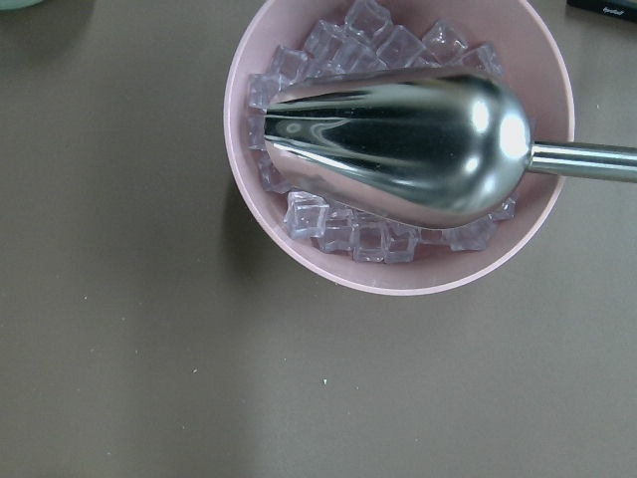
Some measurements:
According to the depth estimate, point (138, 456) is 345 millimeters from the camera.
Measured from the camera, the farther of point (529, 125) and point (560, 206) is point (560, 206).
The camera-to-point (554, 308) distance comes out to 361 millimeters.
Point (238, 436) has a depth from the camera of 349 millimeters.
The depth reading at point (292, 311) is 352 millimeters.
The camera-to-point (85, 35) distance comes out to 346 millimeters.
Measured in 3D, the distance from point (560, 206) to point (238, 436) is 307 millimeters.
